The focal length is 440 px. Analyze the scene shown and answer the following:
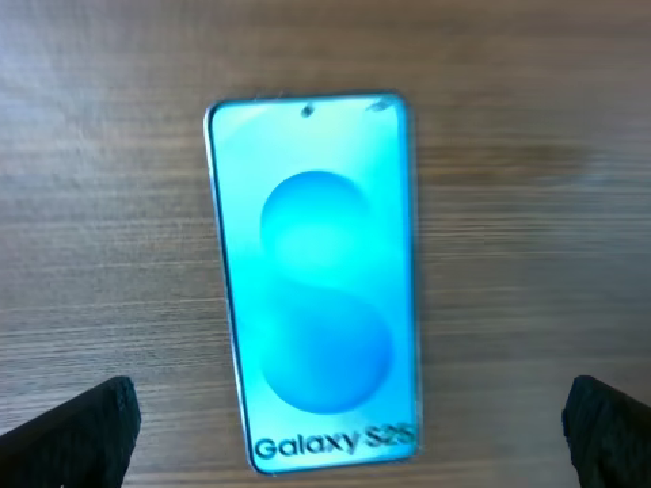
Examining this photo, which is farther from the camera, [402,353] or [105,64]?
[402,353]

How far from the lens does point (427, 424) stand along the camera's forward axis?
0.187m

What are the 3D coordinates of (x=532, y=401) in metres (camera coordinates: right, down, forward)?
(0.092, 0.070, 0.188)

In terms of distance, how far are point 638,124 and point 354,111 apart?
0.378 feet

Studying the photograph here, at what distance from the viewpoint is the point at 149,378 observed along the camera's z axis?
0.579 ft

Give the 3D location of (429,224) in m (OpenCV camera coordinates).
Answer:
(0.041, -0.008, 0.171)

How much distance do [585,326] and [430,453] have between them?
0.287 feet

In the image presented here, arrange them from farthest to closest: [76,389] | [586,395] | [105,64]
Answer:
[76,389]
[105,64]
[586,395]

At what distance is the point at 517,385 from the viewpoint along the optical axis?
186mm

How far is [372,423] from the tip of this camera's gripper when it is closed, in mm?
100

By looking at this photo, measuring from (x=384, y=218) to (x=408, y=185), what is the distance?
1.6 centimetres

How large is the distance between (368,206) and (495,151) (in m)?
0.054

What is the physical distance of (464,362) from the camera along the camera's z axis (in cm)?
18.2

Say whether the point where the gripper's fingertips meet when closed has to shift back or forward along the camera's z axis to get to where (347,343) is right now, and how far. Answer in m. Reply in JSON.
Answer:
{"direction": "forward", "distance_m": 0.081}

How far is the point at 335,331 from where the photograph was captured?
0.574 ft

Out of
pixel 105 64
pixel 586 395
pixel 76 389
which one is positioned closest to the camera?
pixel 586 395

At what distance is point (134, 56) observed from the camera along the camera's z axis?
155mm

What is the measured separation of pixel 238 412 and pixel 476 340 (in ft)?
0.338

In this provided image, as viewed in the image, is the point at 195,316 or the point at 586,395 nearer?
the point at 586,395

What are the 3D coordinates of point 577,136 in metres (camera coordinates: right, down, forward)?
(0.100, -0.043, 0.167)

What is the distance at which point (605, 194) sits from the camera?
6.76 inches

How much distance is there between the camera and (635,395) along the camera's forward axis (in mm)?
190

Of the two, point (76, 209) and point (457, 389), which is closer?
point (76, 209)

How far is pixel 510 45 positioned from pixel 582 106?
3.8 cm

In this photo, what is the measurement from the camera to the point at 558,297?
0.179 metres

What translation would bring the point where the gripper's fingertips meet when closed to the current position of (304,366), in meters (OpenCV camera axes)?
(-0.014, 0.015, 0.082)

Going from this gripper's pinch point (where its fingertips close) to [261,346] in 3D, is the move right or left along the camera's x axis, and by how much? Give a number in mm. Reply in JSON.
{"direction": "left", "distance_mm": 30}
